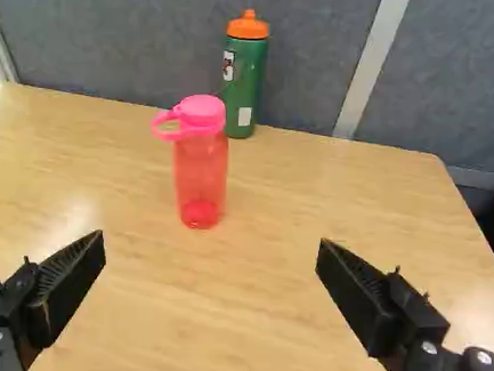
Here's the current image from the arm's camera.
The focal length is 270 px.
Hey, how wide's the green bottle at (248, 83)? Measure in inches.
2.8
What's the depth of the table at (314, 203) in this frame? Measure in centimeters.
42.5
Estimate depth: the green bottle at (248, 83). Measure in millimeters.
482
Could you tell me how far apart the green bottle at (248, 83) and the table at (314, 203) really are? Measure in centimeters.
23.6
